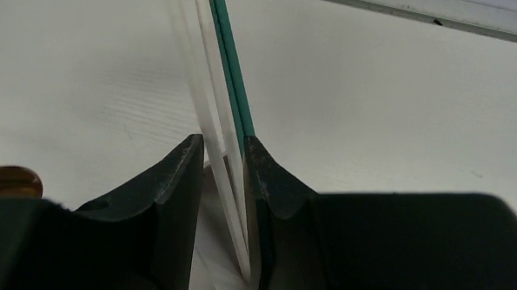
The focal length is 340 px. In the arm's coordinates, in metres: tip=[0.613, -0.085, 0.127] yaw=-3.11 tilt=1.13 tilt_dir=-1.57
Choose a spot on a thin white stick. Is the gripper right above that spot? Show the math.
Thin white stick: at (174, 4)
Where the gripper would land: (219, 159)
Error right in the picture: about -0.037 m
Error up in the picture: about 0.119 m
Picture right, in the arm's axes = (cos(yaw), sin(yaw)) = (cos(-3.11), sin(-3.11)) = (-1.000, -0.032)
Picture up, in the arm's axes = (-sin(yaw), cos(yaw)) = (0.032, -1.000)
Move = error right * picture right + error up * picture up = -0.037 * (-1.000, -0.032) + 0.119 * (0.032, -1.000) = (0.041, -0.118) m
Goal = tip + move = (0.613, -0.085) + (0.041, -0.118) = (0.654, -0.203) m
Distance to move = sqrt(0.041^2 + (-0.118)^2) = 0.125 m
Lined up (within 0.02 m)? 0.125 >= 0.02, so no
